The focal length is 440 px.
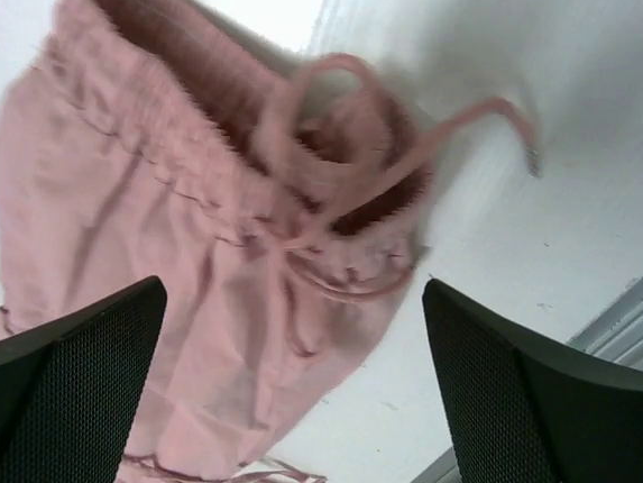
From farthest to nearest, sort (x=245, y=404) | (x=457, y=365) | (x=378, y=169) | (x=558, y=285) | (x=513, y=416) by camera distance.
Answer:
1. (x=245, y=404)
2. (x=558, y=285)
3. (x=378, y=169)
4. (x=457, y=365)
5. (x=513, y=416)

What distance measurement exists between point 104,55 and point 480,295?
0.220 meters

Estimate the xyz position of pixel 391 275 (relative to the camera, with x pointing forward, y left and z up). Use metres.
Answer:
(0.219, -0.034, -0.017)

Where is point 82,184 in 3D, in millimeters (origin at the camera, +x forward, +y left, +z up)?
(220, 122, 29)

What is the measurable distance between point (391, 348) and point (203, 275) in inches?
5.22

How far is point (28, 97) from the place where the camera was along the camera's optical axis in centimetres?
20.5

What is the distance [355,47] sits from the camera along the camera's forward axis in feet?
0.609

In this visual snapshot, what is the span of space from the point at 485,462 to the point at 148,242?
198 mm

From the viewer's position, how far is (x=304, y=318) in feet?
0.753

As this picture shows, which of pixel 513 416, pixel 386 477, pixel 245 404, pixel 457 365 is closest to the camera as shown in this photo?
pixel 513 416

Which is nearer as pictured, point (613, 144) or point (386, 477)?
point (613, 144)

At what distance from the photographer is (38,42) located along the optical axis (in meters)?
0.231

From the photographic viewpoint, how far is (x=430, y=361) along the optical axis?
28.5 centimetres

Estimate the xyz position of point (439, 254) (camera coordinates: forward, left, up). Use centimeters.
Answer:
(23.5, -6.2, -0.7)

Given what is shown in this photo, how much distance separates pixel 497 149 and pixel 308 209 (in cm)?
9.0

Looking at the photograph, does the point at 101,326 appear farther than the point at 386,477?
No

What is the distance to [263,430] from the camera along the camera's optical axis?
1.124 feet

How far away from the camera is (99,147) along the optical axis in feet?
0.691

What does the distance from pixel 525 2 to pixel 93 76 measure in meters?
0.180

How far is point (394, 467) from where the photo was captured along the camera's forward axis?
1.236ft

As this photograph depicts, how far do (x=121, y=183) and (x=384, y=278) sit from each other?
0.457 feet

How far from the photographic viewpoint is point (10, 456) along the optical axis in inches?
2.86

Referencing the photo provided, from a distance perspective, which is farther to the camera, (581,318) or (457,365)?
(581,318)
